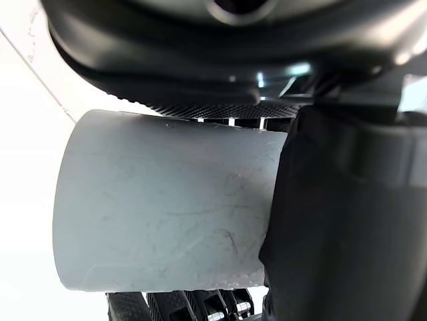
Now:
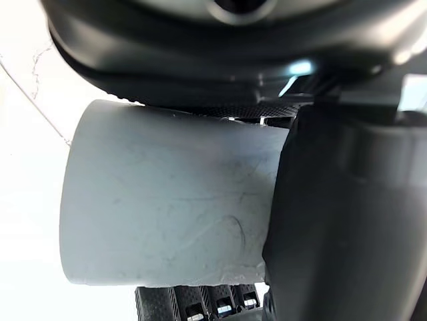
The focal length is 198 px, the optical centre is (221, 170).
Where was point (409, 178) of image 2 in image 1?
moved
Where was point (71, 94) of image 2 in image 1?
hidden
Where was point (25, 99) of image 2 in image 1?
[21, 62]
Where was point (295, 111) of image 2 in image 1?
on the gripper
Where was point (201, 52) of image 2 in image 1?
on the gripper
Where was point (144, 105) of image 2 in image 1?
on the gripper
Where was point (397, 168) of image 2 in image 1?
moved
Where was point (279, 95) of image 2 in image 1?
on the gripper
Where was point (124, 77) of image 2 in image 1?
on the gripper
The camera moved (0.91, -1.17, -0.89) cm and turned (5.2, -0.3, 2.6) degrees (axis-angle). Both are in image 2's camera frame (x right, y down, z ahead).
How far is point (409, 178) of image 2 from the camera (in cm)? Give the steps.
Match in image 1: it moved, so can't triangulate
Depth by eye ≈ 3.9 cm
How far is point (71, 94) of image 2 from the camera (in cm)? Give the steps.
Match in image 1: hidden, so can't triangulate
Depth by eye ≈ 50.0 cm
